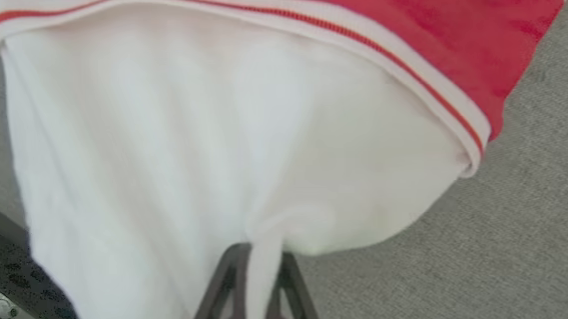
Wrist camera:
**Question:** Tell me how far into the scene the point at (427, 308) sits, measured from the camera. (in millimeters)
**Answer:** roughly 208 mm

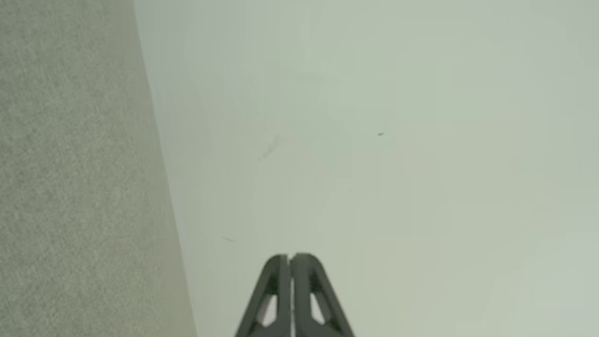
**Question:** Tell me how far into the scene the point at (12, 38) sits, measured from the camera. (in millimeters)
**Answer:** roughly 184 mm

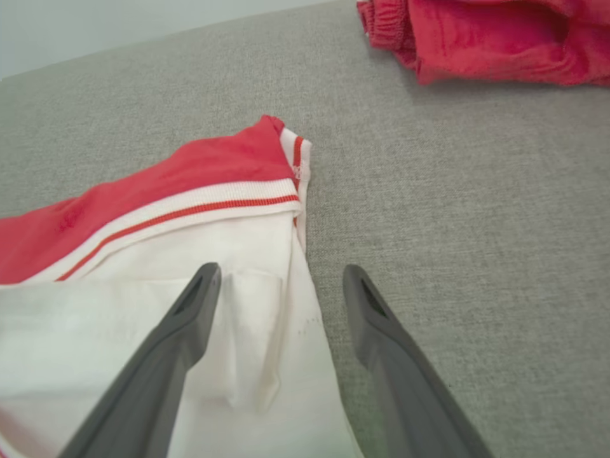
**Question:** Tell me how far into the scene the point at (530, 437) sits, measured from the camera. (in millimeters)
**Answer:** roughly 95 mm

